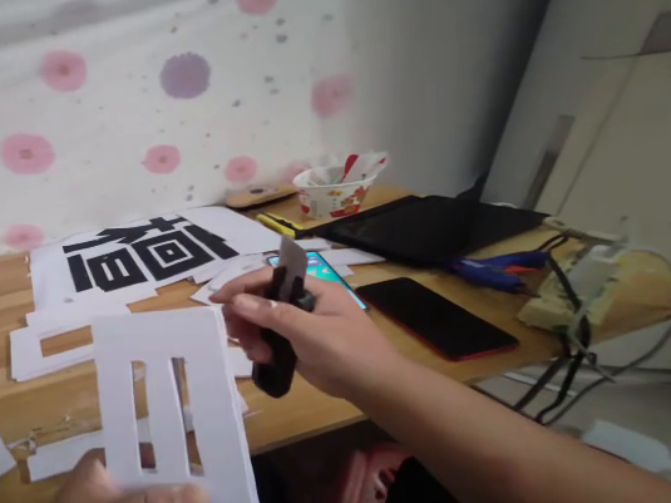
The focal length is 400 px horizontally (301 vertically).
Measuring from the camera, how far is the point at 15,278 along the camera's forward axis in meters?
0.520

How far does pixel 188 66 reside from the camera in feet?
2.085

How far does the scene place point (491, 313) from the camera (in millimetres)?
531

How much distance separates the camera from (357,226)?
2.658 ft

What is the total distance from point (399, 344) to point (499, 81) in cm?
92.1

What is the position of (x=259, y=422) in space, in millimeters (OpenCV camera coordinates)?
(-62, 201, 358)

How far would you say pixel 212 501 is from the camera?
18.3cm

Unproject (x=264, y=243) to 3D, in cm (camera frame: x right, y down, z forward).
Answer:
(-10.3, -1.7, 63.8)

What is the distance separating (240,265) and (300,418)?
0.907 ft

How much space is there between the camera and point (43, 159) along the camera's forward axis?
0.550 meters

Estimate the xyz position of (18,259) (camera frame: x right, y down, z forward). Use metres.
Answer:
(-0.548, 0.019, 0.573)

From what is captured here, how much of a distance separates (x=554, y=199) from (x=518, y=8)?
20.05 inches

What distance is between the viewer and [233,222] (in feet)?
2.327

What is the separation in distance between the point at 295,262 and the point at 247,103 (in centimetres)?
65.9

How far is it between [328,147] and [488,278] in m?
0.495

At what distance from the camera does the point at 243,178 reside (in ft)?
2.725

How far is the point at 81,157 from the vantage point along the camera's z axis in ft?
1.944
